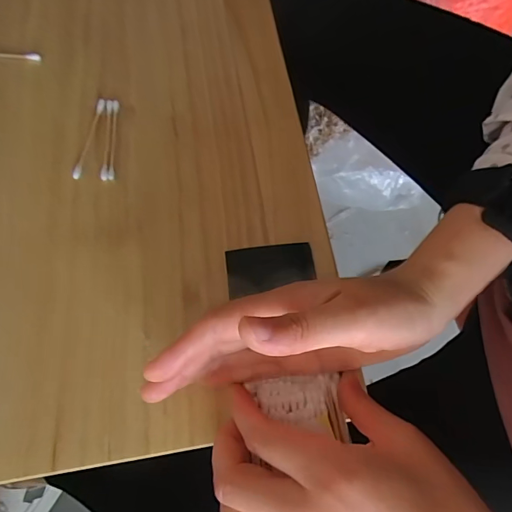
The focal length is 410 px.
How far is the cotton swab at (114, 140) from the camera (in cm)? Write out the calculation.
Edge pixels: (116, 99), (111, 181)
True span ~ 6.2 cm
Span in pixels = sqrt((116 - 111)**2 + (181 - 99)**2) = 82 px
Depth = focal length * true span / span in pixels = 410 * 6.2 / 82 = 31.0 cm
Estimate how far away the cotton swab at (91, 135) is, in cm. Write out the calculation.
Edge pixels: (103, 98), (75, 179)
True span ~ 6.5 cm
Span in pixels = sqrt((103 - 75)**2 + (179 - 98)**2) = 86 px
Depth = focal length * true span / span in pixels = 410 * 6.5 / 86 = 31.0 cm
